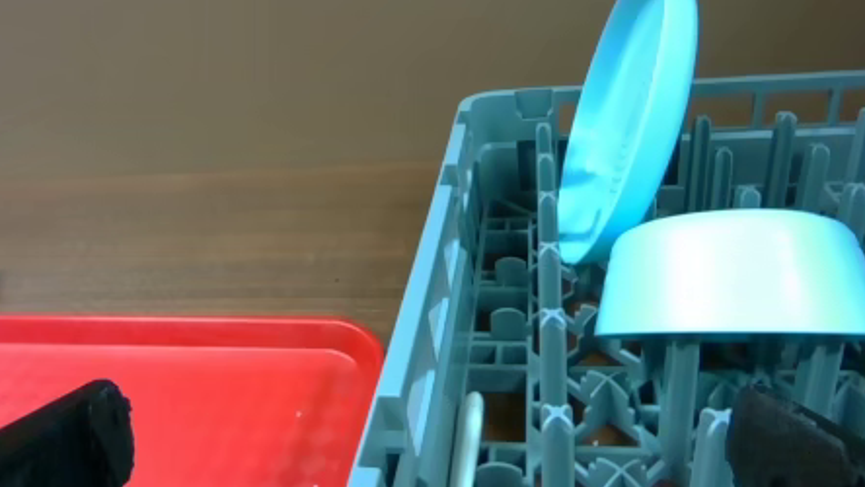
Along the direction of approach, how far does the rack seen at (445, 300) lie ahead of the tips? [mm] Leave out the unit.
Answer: 174
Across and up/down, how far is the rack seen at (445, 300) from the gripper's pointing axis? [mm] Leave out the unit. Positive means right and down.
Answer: (7, 102)
